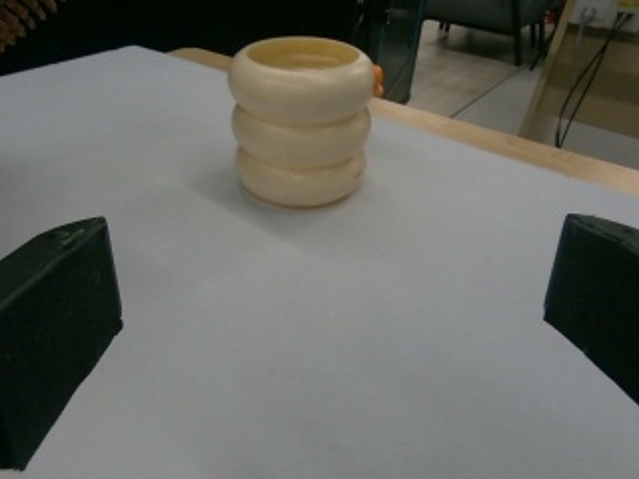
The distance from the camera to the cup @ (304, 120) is 0.281 m.
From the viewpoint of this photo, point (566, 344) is 0.239 m away.
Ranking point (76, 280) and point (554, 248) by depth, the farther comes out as point (554, 248).
